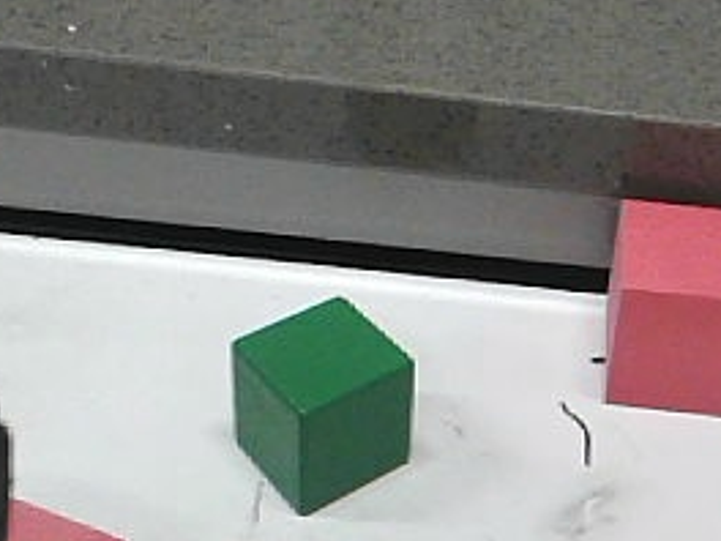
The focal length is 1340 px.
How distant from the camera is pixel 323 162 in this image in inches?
23.00

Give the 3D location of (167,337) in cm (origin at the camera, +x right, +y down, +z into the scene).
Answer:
(-7.8, 2.7, 57.4)

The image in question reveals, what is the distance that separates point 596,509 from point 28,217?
29.8 cm

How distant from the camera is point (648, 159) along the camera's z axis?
0.549 meters

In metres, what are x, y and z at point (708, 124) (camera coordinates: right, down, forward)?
(0.142, -0.059, 0.534)

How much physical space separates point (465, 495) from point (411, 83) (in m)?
0.169

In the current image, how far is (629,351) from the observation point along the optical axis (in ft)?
1.713

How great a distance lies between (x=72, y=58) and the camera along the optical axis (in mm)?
570

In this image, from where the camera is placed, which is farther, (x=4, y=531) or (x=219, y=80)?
(x=219, y=80)

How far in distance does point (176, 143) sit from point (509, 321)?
0.163 meters

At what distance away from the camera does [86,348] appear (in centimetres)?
56.9

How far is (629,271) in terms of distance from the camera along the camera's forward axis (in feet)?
1.678

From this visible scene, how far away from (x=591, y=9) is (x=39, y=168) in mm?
260

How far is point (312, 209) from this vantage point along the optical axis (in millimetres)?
606

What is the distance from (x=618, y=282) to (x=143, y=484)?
0.192 m

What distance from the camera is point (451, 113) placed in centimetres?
55.3

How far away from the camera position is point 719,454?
52.0cm

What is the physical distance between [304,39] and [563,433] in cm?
20.2

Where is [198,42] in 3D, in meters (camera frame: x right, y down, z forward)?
(-0.069, -0.098, 0.579)
